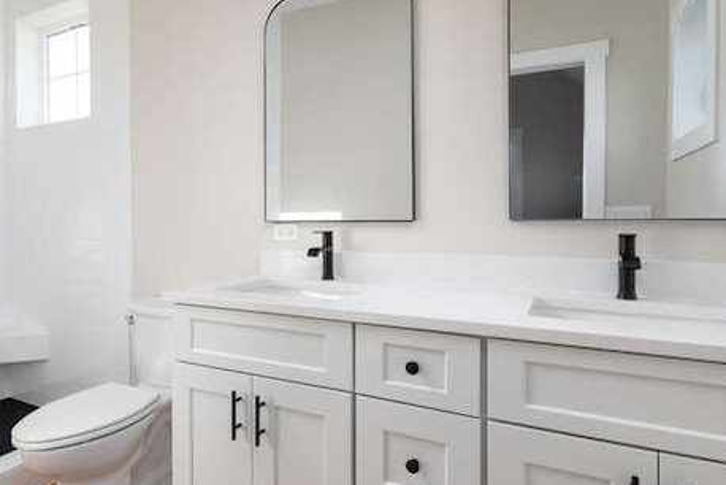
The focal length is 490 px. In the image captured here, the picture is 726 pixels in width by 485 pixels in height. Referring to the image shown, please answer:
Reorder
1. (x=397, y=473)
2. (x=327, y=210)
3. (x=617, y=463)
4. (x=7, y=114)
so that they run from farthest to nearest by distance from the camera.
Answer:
(x=7, y=114)
(x=327, y=210)
(x=397, y=473)
(x=617, y=463)

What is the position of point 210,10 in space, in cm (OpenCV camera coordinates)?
(-66, -99, 201)

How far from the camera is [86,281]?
2305mm

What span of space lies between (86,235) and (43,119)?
0.87 metres

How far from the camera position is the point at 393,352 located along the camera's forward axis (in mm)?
1191

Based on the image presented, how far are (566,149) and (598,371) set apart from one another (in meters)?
0.75

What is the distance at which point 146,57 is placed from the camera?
84.4 inches

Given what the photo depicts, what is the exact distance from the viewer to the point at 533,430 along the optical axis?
106 centimetres

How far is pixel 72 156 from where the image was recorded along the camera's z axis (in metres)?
2.33

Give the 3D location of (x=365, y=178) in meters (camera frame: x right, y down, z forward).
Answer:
(0.00, -0.23, 1.77)

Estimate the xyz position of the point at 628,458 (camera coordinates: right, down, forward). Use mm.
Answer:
(501, 412, 990)

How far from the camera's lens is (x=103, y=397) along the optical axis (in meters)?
1.69

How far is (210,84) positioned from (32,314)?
1.64 metres

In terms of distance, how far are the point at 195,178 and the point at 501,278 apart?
4.32 feet

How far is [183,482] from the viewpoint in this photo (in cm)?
147

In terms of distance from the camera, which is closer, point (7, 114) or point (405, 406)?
point (405, 406)

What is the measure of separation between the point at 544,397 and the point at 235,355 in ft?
2.66

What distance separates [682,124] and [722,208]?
0.24 metres

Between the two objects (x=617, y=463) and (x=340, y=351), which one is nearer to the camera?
(x=617, y=463)

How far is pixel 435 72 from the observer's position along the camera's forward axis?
1661 millimetres

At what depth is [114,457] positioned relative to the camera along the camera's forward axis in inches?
61.2

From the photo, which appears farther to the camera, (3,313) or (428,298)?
(3,313)

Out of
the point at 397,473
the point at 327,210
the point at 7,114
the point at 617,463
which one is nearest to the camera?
the point at 617,463
